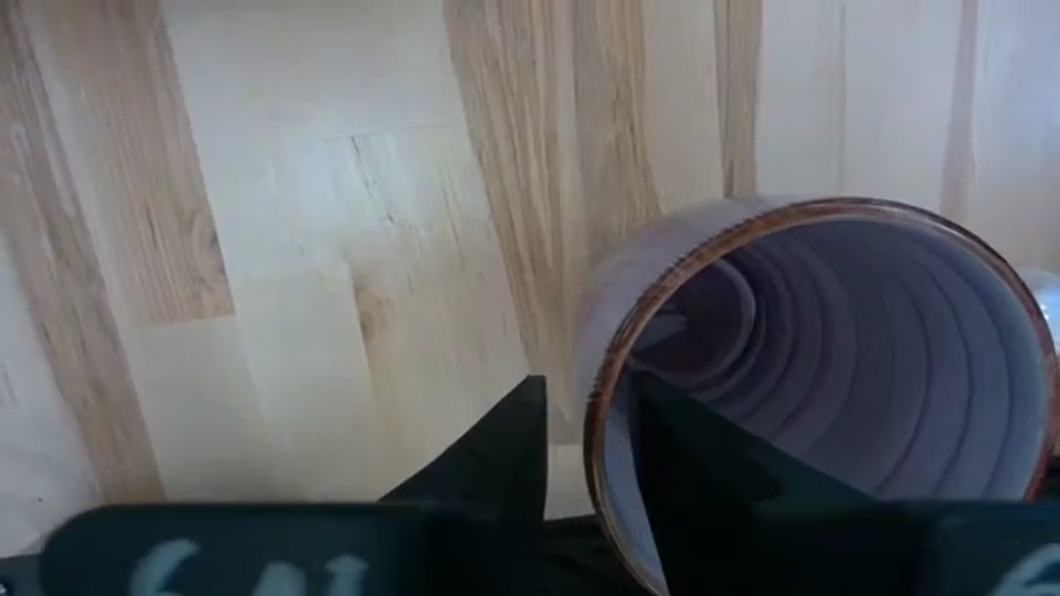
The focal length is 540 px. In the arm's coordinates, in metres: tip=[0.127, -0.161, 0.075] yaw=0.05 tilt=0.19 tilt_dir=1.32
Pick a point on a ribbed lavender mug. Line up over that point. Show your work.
Ribbed lavender mug: pixel (933, 386)
Where the gripper would land: (549, 311)
Offset right in the picture: about 0.075 m
Offset up in the picture: about 0.000 m
Picture right, in the arm's axes = (cos(yaw), sin(yaw)) = (cos(0.05), sin(0.05)) = (0.999, 0.050)
Picture up, in the arm's axes = (-sin(yaw), cos(yaw)) = (-0.050, 0.999)
Move = offset right * picture right + offset up * picture up = 0.075 * (0.999, 0.050) + 0.000 * (-0.050, 0.999) = (0.075, 0.004) m
Target = tip + move = (0.127, -0.161) + (0.075, 0.004) = (0.202, -0.157) m
Distance to move = sqrt(0.075^2 + 0.004^2) = 0.075 m
Lined up before moving (within 0.02 m)? 0.075 >= 0.02, so no
